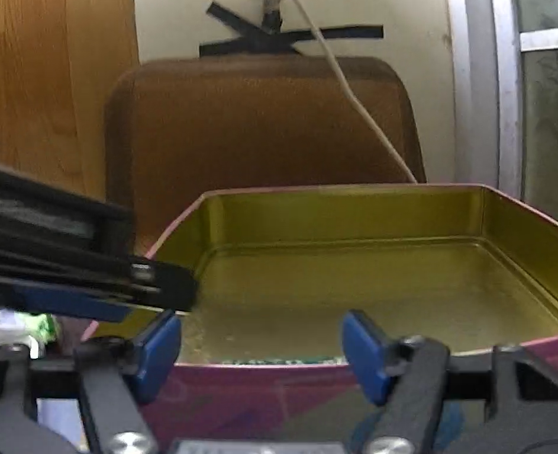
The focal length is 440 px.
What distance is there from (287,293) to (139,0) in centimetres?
39.0

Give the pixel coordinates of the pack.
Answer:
[281,361]

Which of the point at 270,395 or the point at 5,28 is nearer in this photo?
the point at 270,395

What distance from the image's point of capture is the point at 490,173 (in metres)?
0.555

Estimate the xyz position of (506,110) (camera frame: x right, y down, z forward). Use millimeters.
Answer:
(300, -149, 508)

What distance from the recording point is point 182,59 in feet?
1.629

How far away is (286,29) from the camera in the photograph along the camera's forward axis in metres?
0.507

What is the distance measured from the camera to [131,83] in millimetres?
482

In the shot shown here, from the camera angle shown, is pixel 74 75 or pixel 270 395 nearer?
pixel 270 395

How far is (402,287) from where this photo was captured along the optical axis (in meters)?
0.392

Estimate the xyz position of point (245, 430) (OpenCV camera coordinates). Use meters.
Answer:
(-0.014, 0.087, 0.174)

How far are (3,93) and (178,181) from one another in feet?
0.889

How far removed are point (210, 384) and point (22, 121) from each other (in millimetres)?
484

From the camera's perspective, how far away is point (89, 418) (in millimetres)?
63

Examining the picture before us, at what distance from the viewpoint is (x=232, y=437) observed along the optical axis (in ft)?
0.576

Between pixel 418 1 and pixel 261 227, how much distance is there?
374 millimetres

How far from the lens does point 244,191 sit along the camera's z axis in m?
0.462
